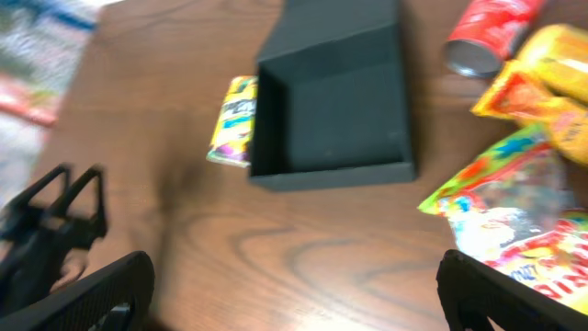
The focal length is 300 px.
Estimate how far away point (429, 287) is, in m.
0.329
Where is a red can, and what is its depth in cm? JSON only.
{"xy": [487, 37], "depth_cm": 31.5}
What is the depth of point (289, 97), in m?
0.486
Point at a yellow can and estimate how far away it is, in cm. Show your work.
Location: (554, 51)
Opposite edges: (552, 25), (552, 87)
Apparent size = 87 - 25 = 62 px
True size ≈ 6.2 cm
Distance from the camera = focal length * true size / apparent size = 300 * 6.2 / 62 = 30.0 cm
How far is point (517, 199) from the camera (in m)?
0.287
